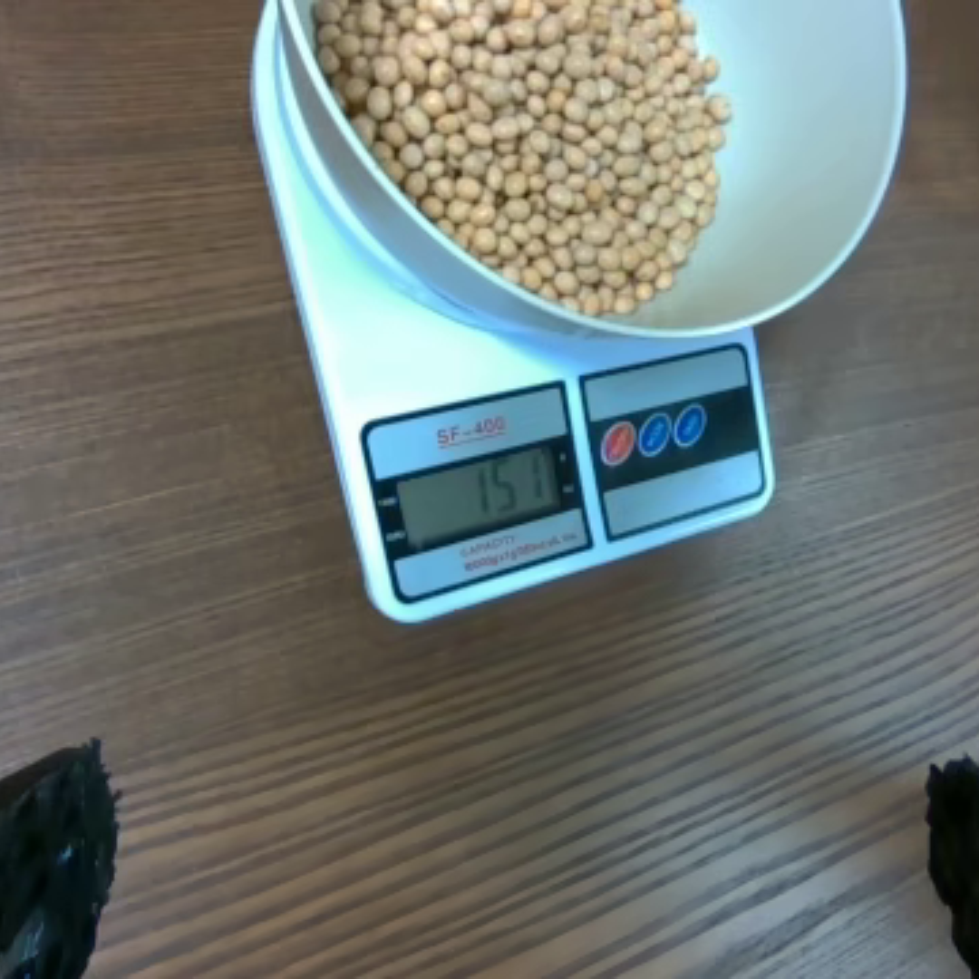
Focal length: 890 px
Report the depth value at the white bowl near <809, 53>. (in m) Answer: 0.258 metres
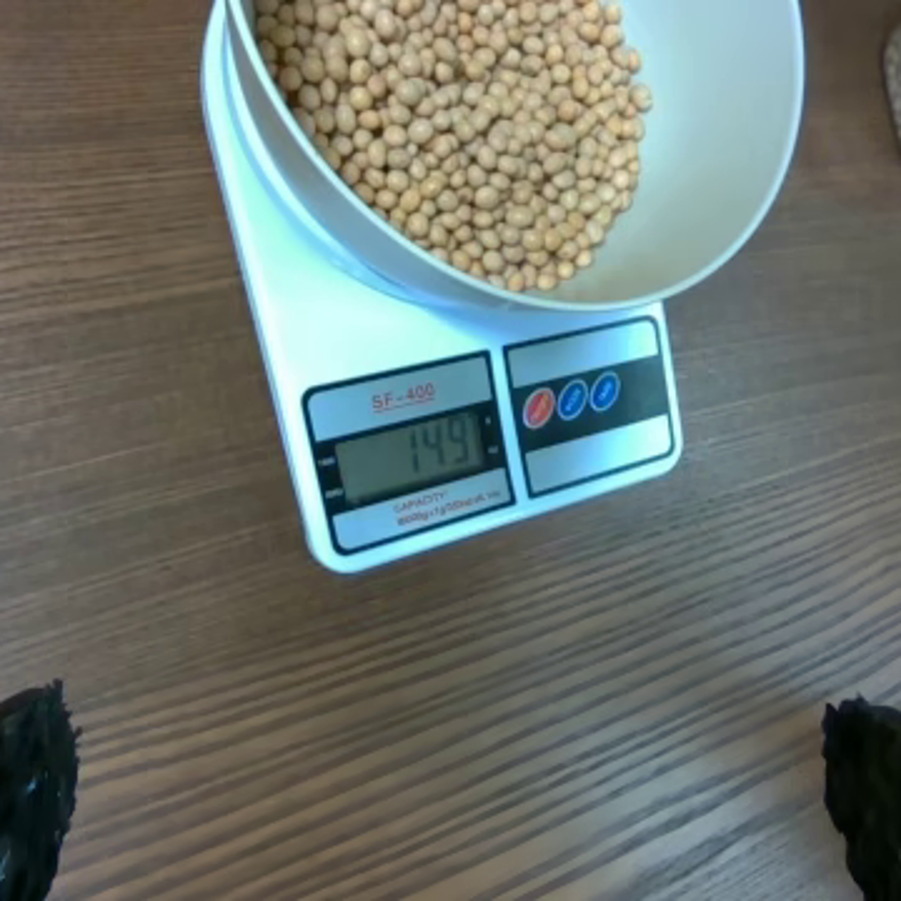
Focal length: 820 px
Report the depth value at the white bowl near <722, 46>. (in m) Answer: 0.256 metres
